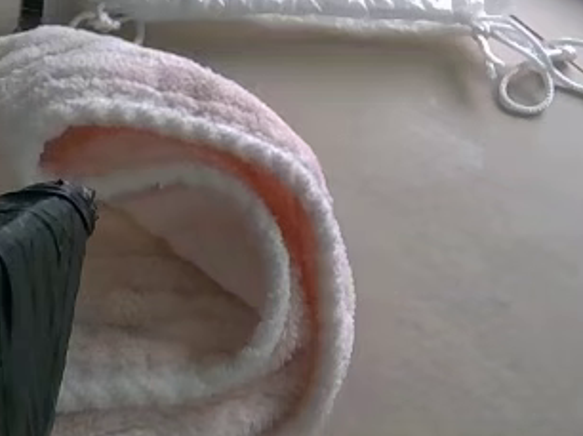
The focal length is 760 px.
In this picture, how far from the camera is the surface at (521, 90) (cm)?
34.1 centimeters
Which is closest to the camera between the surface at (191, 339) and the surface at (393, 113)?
the surface at (191, 339)
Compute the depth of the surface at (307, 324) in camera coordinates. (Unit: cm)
18.9 centimeters
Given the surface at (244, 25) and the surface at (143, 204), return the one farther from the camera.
the surface at (244, 25)
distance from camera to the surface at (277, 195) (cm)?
18.4 centimeters
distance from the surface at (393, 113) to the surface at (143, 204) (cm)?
14.8 centimeters
